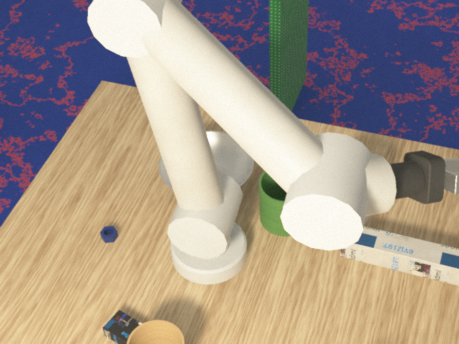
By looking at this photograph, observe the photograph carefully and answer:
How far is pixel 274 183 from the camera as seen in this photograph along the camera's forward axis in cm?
139.4

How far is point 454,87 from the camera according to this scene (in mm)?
3053

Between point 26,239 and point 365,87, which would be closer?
point 26,239

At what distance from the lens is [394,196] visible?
961mm

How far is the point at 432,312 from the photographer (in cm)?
125.5

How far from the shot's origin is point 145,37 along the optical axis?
0.983 metres

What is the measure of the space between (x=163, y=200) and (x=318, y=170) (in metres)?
0.563

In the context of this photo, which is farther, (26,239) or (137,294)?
(26,239)

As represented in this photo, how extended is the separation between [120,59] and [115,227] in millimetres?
1942

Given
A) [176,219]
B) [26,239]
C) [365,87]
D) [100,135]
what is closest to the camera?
[176,219]

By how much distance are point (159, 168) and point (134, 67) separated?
1.349 ft

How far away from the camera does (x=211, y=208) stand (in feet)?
4.013

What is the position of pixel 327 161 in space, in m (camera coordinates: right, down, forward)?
(0.112, -0.012, 0.931)

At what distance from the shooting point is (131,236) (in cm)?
138.5

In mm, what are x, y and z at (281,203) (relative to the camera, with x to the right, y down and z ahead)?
(84, 50, 1313)

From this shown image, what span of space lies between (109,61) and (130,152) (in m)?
1.784

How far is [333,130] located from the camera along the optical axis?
155.0 centimetres

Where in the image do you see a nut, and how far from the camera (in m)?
(110, 237), 1.367 m
